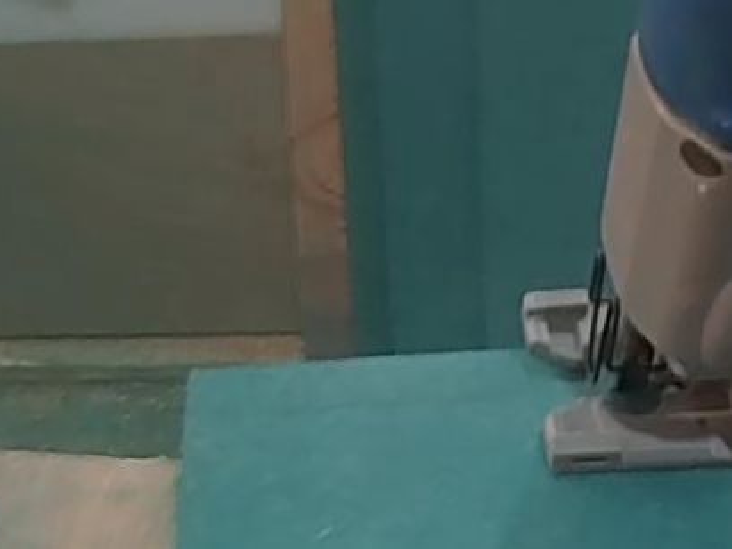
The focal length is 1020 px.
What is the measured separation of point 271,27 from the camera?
1150 millimetres

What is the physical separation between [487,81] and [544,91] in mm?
63

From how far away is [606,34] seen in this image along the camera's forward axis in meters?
1.090

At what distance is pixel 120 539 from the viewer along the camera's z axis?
0.328 meters

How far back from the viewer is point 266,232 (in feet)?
4.100

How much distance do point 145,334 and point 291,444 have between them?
1.003 meters

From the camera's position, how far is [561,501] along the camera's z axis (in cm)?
32.6

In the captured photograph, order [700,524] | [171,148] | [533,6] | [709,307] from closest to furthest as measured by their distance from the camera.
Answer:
[709,307]
[700,524]
[533,6]
[171,148]

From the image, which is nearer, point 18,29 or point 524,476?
point 524,476

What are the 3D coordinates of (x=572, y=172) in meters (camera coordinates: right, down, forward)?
(0.229, -0.114, 1.139)

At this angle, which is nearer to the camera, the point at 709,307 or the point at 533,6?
the point at 709,307

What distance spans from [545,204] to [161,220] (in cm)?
46.4

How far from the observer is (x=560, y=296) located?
36.3 centimetres

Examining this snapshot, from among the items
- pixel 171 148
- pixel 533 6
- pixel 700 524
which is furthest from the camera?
pixel 171 148

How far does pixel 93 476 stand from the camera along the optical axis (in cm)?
34.1

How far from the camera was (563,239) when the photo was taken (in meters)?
1.155

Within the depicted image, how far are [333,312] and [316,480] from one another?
87.5 centimetres

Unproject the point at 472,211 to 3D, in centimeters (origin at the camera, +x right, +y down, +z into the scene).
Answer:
(12.1, -7.2, 116.1)

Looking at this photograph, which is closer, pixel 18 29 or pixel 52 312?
pixel 18 29

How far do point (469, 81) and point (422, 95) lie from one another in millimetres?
53

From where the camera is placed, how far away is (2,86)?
3.844 ft

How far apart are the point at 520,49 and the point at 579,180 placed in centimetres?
16.0

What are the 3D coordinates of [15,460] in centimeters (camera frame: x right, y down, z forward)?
(-12.1, 6.4, 34.6)
